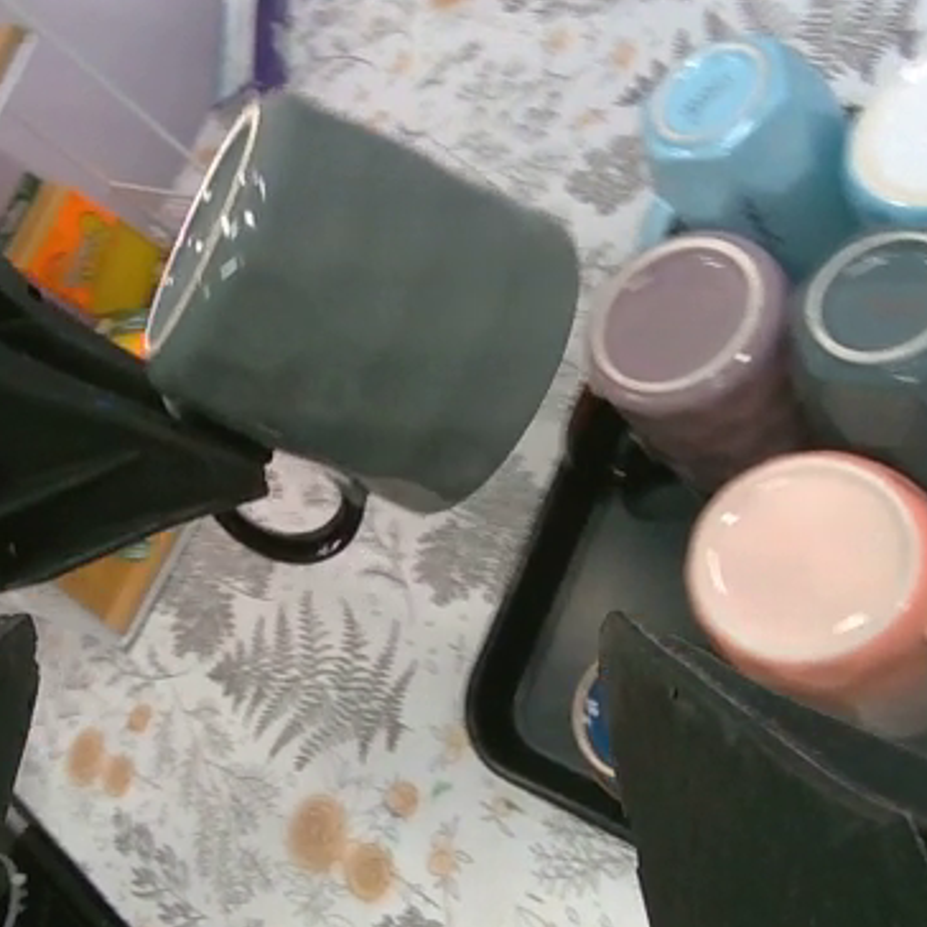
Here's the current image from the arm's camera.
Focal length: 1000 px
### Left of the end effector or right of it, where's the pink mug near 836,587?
Right

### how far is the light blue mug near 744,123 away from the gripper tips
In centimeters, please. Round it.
About 33 cm

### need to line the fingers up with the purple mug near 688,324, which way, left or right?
Right

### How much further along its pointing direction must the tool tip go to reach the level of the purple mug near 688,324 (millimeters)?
About 227 mm

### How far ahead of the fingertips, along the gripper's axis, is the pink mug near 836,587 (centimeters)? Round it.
About 10 cm

